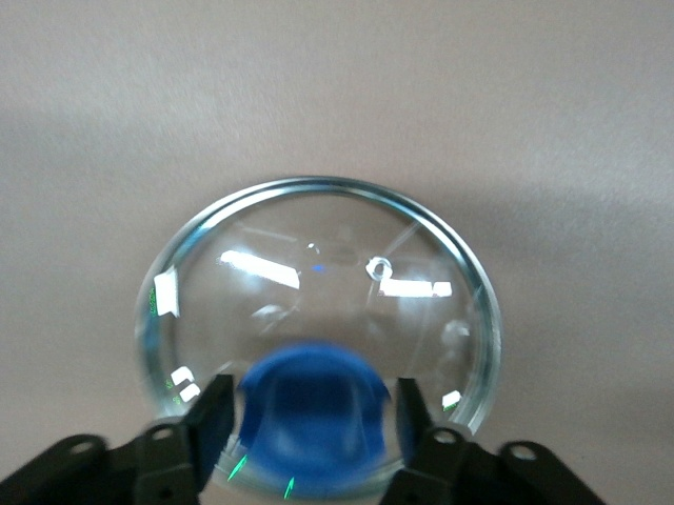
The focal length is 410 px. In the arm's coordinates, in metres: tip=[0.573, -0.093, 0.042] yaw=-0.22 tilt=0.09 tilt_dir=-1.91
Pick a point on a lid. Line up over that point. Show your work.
Lid: at (316, 336)
Where the gripper would land: (314, 411)
Error right in the picture ≈ -0.002 m
Error up in the picture ≈ 0.014 m
Picture right, in the arm's axes = (cos(yaw), sin(yaw)) = (cos(-0.22), sin(-0.22)) = (0.976, -0.218)
Picture up, in the arm's axes = (-sin(yaw), cos(yaw)) = (0.218, 0.976)
Move = error right * picture right + error up * picture up = -0.002 * (0.976, -0.218) + 0.014 * (0.218, 0.976) = (0.001, 0.014) m
New position = tip + move = (0.573, -0.093) + (0.001, 0.014) = (0.574, -0.079) m
Length of the move = sqrt(0.001^2 + 0.014^2) = 0.014 m
Lined up before moving (within 0.02 m)? 0.014 < 0.02, so yes
